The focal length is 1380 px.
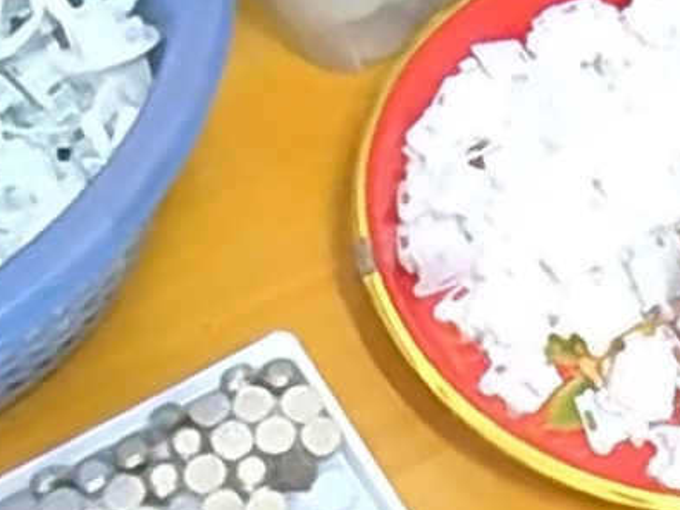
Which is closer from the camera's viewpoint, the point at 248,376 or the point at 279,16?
the point at 248,376

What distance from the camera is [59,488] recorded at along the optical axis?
1.224 feet

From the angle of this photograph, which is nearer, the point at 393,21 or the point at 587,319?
the point at 587,319

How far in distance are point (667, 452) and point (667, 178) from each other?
0.098 m

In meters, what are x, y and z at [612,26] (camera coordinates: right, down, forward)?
(0.098, -0.082, 0.490)

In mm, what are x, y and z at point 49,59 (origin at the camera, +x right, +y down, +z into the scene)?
(-96, -65, 473)

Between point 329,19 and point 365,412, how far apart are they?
0.457 feet

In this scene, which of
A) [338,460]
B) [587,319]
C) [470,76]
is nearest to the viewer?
[338,460]

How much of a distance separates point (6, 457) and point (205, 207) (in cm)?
11.0

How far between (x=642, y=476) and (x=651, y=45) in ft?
0.531

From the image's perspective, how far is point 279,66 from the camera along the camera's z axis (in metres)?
0.510

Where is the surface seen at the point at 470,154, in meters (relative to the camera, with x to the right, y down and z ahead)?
(0.045, -0.034, 0.468)

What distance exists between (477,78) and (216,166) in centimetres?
9.8

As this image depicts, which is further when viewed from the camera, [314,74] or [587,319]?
[314,74]

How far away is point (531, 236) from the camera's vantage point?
453 millimetres

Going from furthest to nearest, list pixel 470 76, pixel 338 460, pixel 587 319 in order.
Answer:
pixel 470 76
pixel 587 319
pixel 338 460

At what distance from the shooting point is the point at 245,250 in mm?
492

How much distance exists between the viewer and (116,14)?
456 millimetres

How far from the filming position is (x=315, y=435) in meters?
0.376

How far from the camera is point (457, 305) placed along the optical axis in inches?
17.53

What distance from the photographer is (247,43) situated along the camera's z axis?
0.511m

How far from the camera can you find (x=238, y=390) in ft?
1.260
